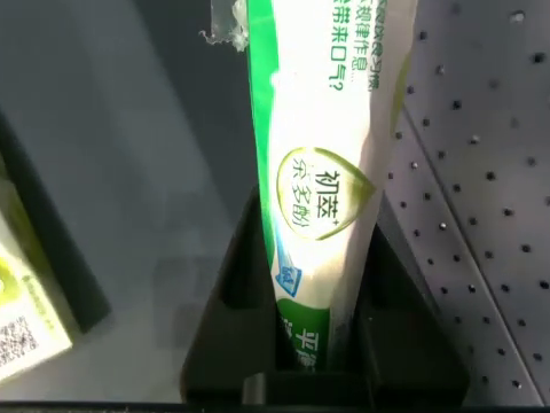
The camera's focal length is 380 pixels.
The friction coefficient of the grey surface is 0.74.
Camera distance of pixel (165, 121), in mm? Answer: Depth: 241 mm.
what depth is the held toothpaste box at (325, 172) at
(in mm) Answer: 60 mm, roughly.
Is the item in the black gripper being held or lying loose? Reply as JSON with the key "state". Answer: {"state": "held"}
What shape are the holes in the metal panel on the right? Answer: Small and round
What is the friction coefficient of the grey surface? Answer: 0.74
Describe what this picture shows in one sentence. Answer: A black gripper holds a white and green package with Chinese writing over a grey surface, with a perforated metal panel on the right and part of another package on the left.
